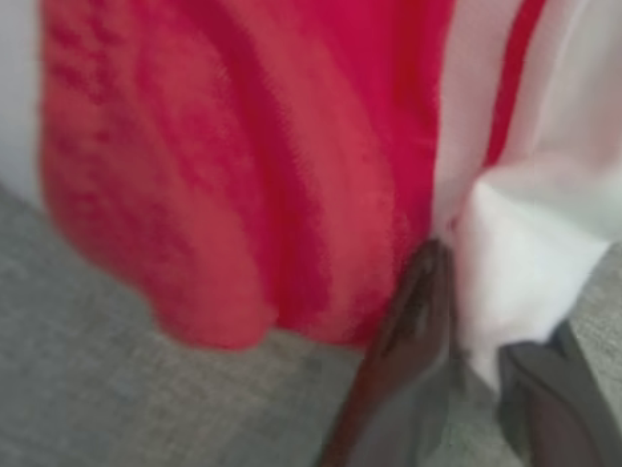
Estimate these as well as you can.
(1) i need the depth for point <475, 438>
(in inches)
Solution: Point <475, 438> sits about 3.9 inches away.
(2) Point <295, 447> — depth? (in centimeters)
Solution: Approximately 9.4 centimeters.
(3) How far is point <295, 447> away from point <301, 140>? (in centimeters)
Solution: ~4.3 centimeters
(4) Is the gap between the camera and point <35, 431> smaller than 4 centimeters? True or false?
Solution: False
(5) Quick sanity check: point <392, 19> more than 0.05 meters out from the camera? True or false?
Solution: True
